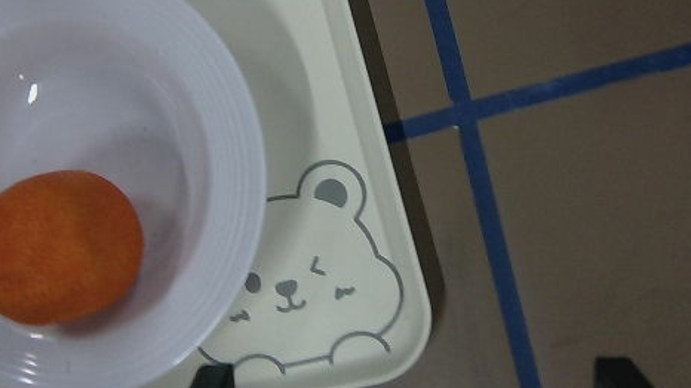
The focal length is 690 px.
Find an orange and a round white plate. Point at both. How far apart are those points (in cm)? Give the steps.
Orange: at (55, 243), depth ≈ 31.3 cm
Round white plate: at (58, 62), depth ≈ 35.7 cm
Difference across the image ≈ 8.9 cm
Depth difference = 35.7 - 31.3 = 4.4 cm
Straight-line distance = √(difference across the image² + depth difference²) = √(8.9² + 4.4²) = 9.9 cm
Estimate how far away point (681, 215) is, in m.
0.311
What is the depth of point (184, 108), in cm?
33.7
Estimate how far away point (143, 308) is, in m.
0.346
